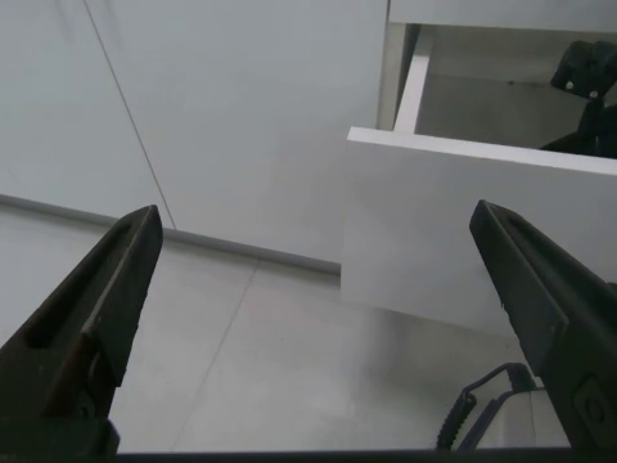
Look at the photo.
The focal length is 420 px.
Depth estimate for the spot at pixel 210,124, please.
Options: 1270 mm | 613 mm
613 mm
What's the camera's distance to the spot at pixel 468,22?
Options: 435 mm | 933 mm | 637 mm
435 mm
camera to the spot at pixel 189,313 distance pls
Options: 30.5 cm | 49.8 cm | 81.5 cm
81.5 cm
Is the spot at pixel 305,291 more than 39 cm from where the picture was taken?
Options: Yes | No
Yes
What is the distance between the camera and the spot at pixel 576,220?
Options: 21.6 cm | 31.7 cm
31.7 cm
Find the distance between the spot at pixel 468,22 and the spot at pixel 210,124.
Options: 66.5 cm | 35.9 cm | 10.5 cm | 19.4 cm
35.9 cm
